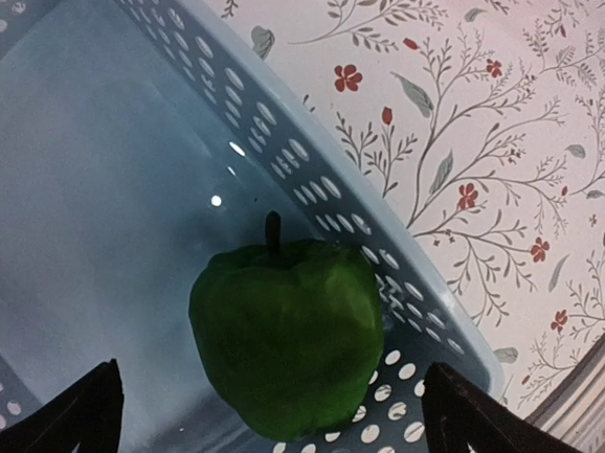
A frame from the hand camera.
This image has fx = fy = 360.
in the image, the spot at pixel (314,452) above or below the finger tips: below
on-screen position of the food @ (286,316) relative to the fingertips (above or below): above
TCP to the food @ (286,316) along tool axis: 1.9 centimetres
